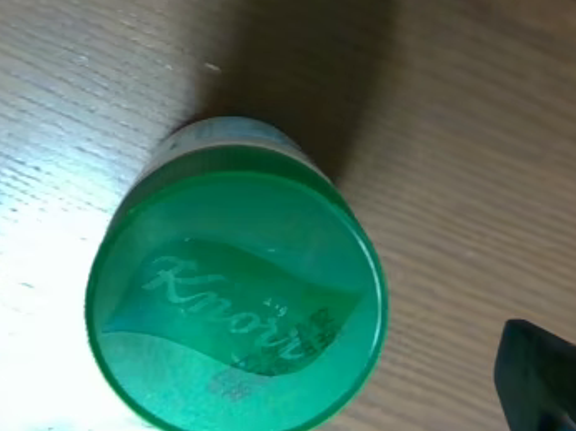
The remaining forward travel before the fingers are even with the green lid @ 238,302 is 0.8 inches.
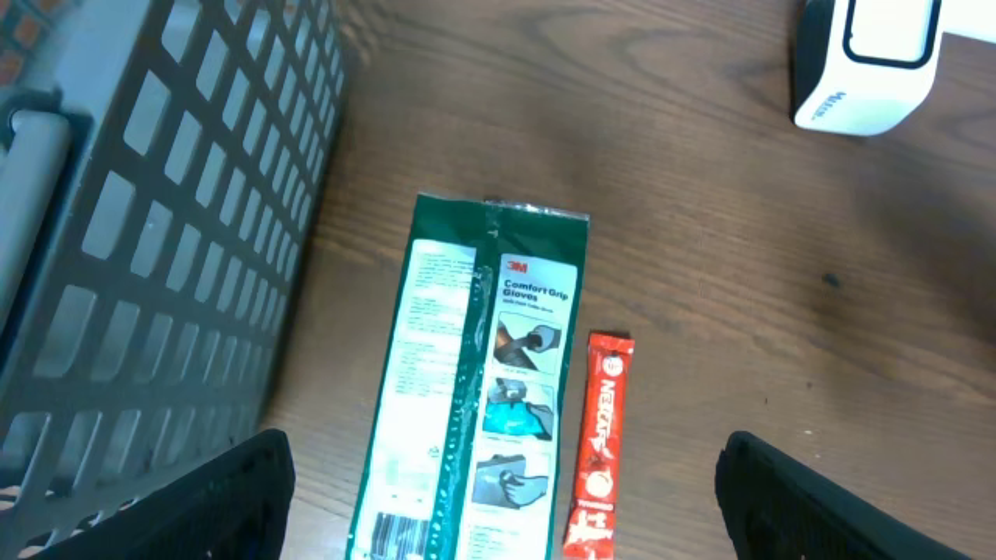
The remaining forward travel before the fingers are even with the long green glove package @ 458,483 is 6.9 inches.
